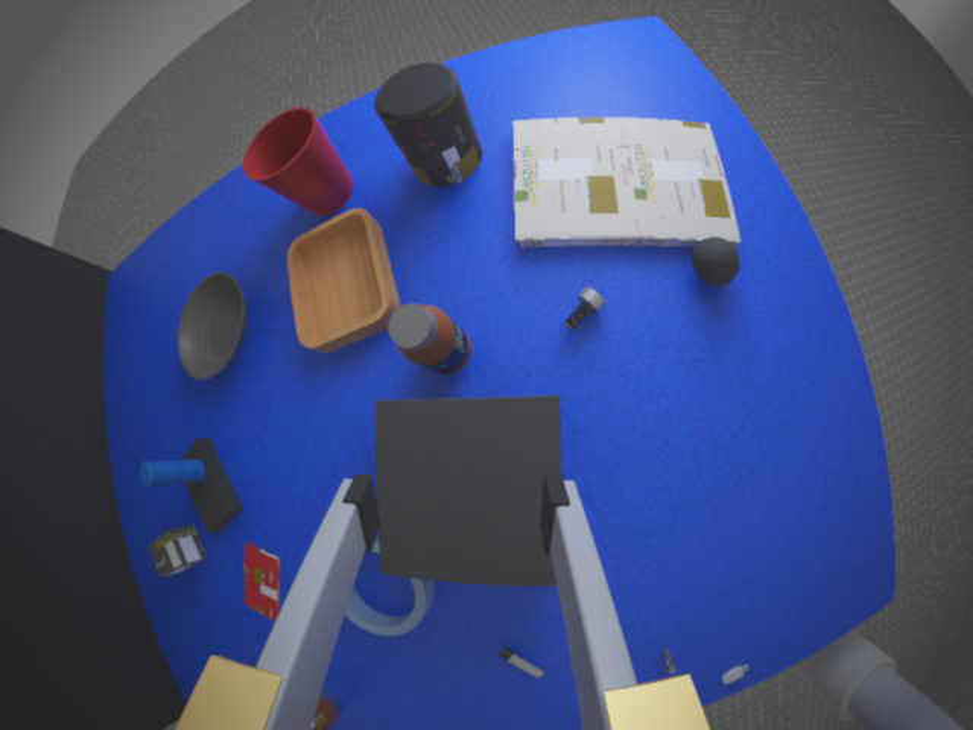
Is the bolt at (x=669, y=662) beyond where the jaws end up after a 80 millimetres advance along their pointing direction? Write 1 for yes and 0 for no.
0
I'm aiming for the bolt at (x=669, y=662): left or right from here? Tell me briefly.
Right, judging by the image.
How far across, left or right, is the ball at (x=716, y=262) from the jaws? Tell me briefly.
About 194 millimetres right, I think.
How much more forward travel do the fingers need to be level with the ball at (x=716, y=262)? Tell me briefly.
170 millimetres from the fingertips.
